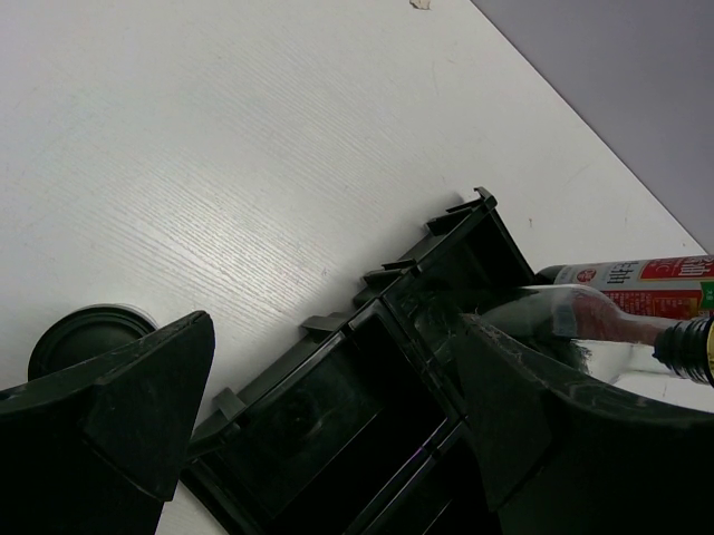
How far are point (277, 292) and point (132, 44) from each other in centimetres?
22.1

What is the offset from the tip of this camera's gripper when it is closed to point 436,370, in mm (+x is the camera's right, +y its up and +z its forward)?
(73, -59, 184)

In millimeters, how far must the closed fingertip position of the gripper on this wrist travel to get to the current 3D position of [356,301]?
238

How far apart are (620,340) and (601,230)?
0.386 m

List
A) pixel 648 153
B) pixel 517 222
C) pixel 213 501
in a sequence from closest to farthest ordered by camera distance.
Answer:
1. pixel 213 501
2. pixel 517 222
3. pixel 648 153

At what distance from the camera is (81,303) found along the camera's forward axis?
0.992 ft

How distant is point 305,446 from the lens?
36.2cm

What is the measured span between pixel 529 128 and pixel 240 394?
1.398ft

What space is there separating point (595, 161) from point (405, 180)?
11.44 inches

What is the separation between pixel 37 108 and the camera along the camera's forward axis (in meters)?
0.301

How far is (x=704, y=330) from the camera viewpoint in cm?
19.5

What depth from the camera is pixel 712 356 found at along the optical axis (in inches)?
7.42

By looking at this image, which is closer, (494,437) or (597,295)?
(494,437)

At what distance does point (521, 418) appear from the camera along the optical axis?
91mm

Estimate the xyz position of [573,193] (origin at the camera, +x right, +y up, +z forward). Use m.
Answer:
(0.275, 0.096, 0.531)

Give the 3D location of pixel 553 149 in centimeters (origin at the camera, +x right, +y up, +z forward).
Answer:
(24.6, 14.6, 52.0)

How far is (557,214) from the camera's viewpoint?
0.516 m

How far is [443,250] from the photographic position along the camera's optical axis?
346 mm

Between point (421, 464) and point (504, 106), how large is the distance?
1.279 feet

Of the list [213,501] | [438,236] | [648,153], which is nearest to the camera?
[213,501]

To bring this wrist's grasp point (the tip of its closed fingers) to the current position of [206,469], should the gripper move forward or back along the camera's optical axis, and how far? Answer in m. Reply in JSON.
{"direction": "forward", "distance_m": 0.140}

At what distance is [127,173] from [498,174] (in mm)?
365

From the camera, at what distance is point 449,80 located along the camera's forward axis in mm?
459

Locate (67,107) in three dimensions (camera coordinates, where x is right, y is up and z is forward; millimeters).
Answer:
(-200, 117, 309)

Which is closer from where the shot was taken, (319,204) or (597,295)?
(597,295)

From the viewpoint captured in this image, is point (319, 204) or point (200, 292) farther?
point (319, 204)

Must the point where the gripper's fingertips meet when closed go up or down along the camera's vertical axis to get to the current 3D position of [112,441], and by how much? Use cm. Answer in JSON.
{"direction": "down", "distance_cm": 1.7}
